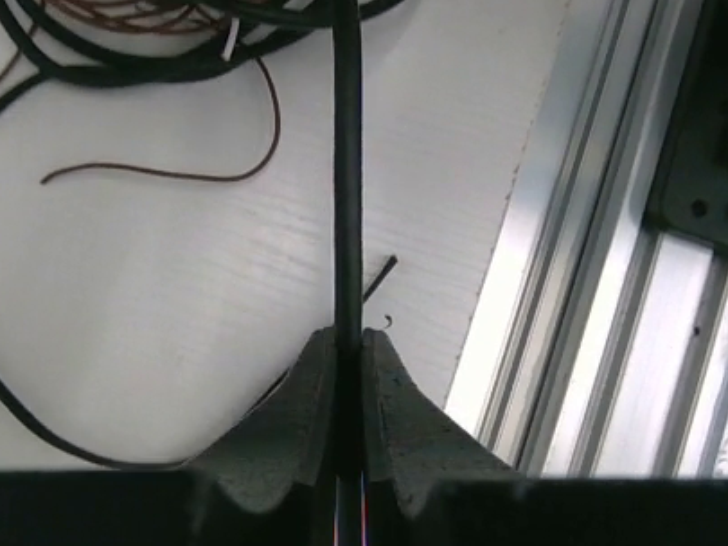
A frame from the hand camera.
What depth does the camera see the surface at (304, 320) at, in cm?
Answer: Roughly 25cm.
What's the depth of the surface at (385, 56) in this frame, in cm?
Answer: 26cm from the camera.
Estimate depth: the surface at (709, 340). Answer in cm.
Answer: 27cm from the camera.
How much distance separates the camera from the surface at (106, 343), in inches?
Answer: Close to 10in.
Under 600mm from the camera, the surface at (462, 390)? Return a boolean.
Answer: true
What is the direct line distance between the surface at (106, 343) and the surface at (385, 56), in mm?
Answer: Roughly 145mm.
